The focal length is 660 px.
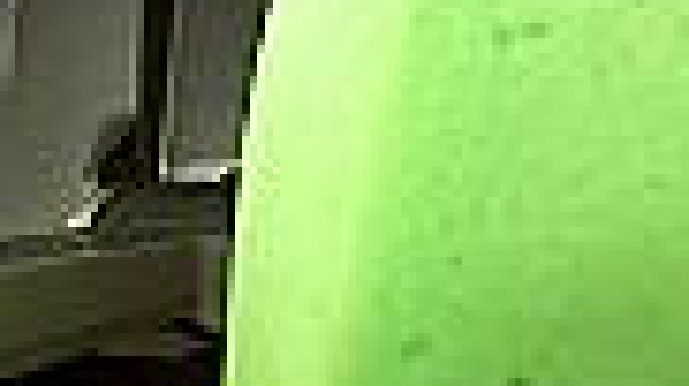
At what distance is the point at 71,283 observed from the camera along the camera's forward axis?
7.48 inches

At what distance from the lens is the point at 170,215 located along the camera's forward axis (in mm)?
369

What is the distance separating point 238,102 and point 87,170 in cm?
12.5

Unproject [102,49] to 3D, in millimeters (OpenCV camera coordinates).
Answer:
(-188, -111, 510)

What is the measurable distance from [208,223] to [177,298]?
111mm

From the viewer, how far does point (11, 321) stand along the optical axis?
0.17 metres

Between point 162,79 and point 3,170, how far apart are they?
15.9cm

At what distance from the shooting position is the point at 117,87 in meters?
0.50

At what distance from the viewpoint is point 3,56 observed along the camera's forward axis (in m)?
0.54

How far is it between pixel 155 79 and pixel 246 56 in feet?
0.24

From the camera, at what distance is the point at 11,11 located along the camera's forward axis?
0.55 metres

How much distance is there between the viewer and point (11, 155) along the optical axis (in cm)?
53.2

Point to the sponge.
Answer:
(564,238)

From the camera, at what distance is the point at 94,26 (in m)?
0.51

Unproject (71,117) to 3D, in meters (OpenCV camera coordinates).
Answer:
(-0.215, -0.060, 0.513)
